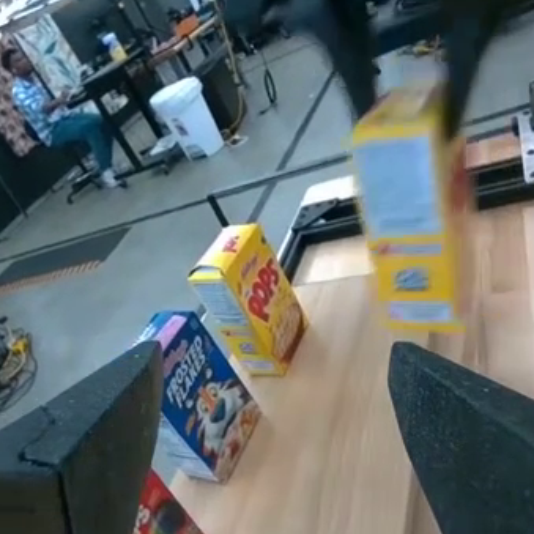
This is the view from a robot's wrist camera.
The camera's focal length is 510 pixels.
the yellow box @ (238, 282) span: 13.3 cm
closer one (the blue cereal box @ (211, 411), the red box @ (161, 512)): the red box
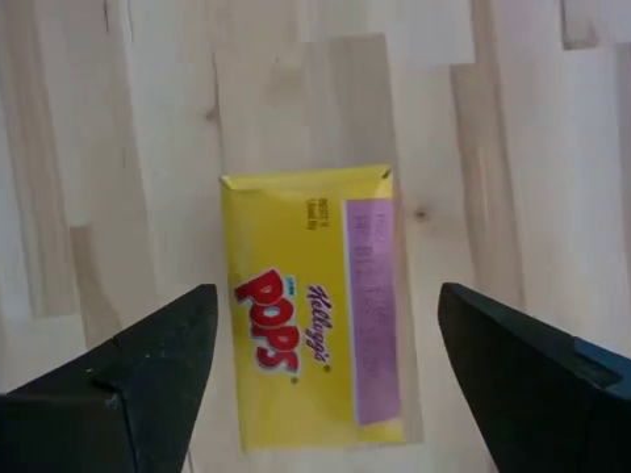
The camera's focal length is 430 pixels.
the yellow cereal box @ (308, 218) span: 6.6 cm
